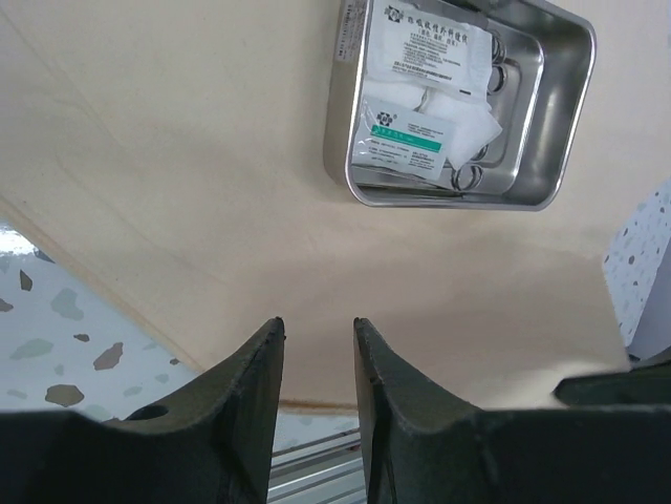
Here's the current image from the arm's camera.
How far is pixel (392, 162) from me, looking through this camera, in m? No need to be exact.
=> 0.32 m
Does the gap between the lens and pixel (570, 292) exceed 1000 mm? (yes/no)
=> No
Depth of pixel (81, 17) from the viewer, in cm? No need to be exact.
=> 21 cm
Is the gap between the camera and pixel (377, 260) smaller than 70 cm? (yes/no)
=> Yes
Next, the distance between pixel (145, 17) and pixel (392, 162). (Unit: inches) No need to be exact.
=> 7 in
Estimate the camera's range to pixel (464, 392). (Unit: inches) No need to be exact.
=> 18 in
